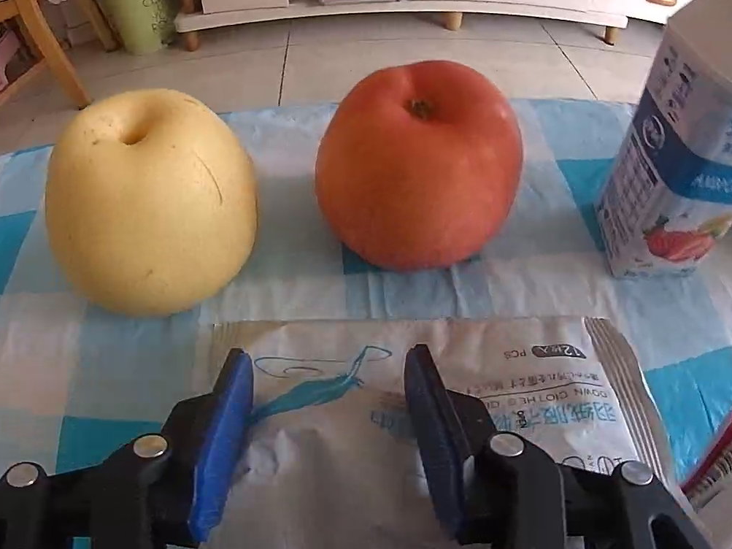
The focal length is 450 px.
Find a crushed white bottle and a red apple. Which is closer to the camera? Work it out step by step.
Crushed white bottle: pixel (686, 139), depth ≈ 10.8 cm
Red apple: pixel (418, 162), depth ≈ 12.9 cm
Comparison: 10.8 < 12.9
Closer: crushed white bottle
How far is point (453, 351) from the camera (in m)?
0.13
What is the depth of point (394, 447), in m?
0.10
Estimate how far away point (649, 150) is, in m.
0.13
